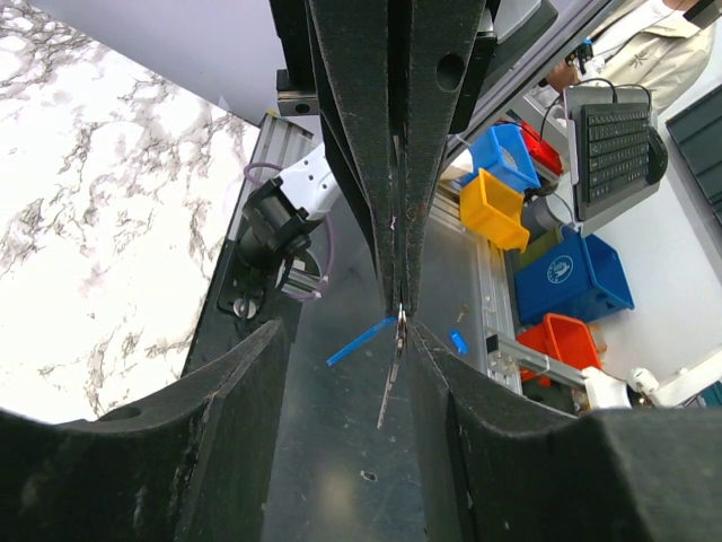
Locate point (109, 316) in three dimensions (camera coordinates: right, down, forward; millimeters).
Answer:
(-282, 45, 487)

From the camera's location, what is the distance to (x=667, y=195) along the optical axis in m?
2.290

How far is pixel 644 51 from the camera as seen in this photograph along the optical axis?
1364mm

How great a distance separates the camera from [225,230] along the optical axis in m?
0.625

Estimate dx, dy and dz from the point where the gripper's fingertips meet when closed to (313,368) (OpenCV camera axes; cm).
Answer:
(-6.3, 10.6, 45.1)

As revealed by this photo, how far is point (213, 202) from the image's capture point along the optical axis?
636 mm

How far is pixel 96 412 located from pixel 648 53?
5.554 ft

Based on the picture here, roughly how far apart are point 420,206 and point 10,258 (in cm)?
50.2

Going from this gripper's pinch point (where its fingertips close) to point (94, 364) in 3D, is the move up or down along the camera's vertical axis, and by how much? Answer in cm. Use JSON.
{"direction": "down", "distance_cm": 7.3}

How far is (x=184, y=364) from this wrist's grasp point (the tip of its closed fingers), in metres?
0.420

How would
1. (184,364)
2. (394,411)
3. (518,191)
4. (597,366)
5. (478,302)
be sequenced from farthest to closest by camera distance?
(597,366) → (518,191) → (478,302) → (394,411) → (184,364)

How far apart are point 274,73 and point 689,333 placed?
2145mm

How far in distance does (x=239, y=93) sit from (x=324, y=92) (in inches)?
26.86

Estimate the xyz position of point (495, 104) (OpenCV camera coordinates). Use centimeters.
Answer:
(21.0, -27.4, 70.1)

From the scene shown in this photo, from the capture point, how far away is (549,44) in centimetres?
62.5

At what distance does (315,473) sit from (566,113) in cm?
54.5

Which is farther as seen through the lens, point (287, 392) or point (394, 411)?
point (394, 411)

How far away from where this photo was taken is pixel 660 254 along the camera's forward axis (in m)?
2.220

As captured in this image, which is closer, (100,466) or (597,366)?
(100,466)

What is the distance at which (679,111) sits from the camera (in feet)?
7.644

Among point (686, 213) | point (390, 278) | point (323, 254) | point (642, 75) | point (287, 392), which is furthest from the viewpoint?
point (686, 213)

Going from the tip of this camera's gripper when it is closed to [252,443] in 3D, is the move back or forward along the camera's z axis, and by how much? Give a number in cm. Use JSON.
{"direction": "back", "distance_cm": 4.5}

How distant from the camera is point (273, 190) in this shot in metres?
0.507

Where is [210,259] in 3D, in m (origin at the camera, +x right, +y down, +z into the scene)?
(-0.206, -0.023, 0.591)

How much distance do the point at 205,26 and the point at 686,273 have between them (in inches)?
90.76

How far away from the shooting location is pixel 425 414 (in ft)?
0.339

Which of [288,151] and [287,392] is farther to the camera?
[288,151]
